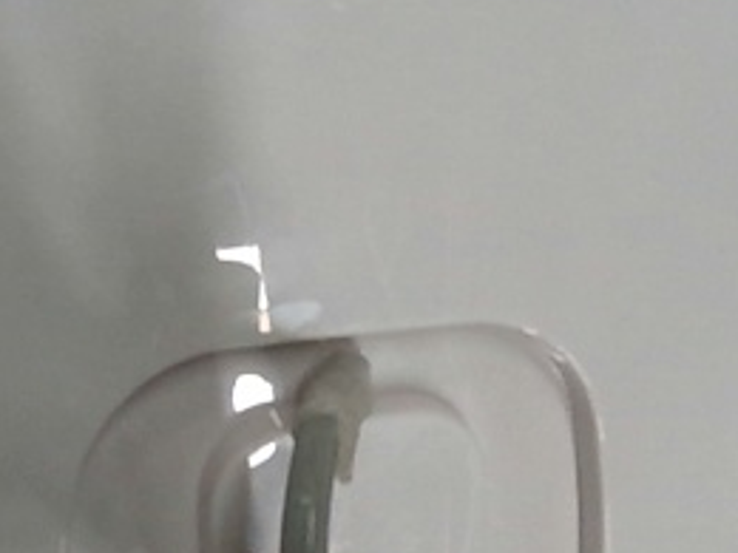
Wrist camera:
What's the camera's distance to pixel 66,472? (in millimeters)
202mm
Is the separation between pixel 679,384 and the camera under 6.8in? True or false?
false
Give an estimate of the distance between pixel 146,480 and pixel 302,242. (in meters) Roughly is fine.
0.05m
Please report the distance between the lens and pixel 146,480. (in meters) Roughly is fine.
0.21m
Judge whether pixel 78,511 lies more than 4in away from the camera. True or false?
true
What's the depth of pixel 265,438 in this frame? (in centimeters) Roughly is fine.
21cm
